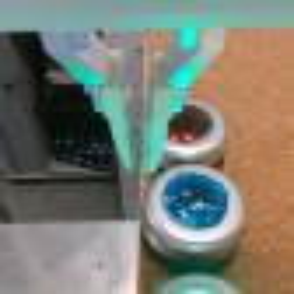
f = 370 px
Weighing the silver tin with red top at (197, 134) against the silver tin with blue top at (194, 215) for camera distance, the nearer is the silver tin with blue top.
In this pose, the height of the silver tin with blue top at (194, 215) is 4.3 cm.
